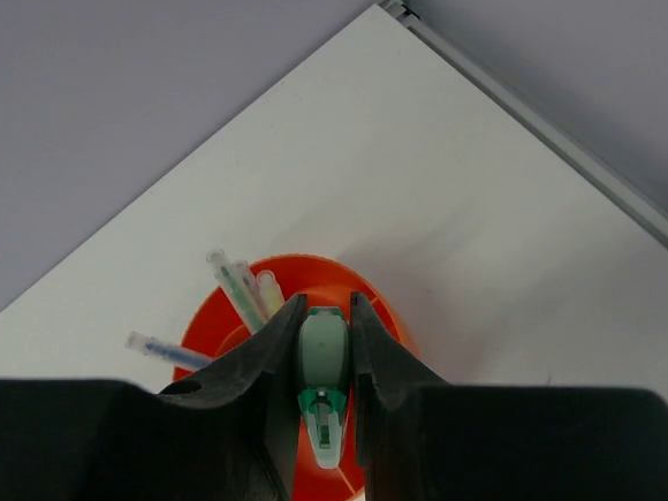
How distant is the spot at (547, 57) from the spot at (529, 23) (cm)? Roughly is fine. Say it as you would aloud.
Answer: three centimetres
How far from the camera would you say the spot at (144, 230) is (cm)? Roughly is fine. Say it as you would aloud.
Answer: forty-five centimetres
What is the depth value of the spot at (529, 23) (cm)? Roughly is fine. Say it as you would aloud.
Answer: thirty-five centimetres
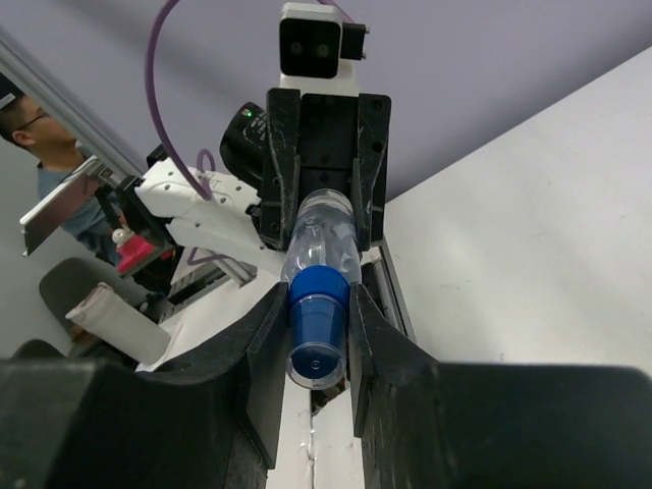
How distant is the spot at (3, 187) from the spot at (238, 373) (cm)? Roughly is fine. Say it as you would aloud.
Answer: two hundred sixty-five centimetres
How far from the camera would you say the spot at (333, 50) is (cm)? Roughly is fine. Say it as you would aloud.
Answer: twenty-seven centimetres
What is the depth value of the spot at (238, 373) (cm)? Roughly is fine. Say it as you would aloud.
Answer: seven centimetres
